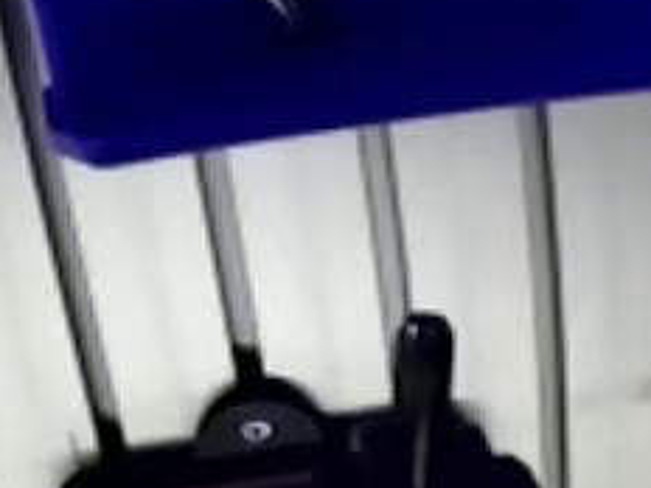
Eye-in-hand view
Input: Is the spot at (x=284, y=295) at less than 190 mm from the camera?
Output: no
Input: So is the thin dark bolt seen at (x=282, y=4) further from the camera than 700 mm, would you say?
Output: no
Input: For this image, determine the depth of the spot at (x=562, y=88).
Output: Around 251 mm.
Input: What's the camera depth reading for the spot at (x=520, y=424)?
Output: That's 361 mm.
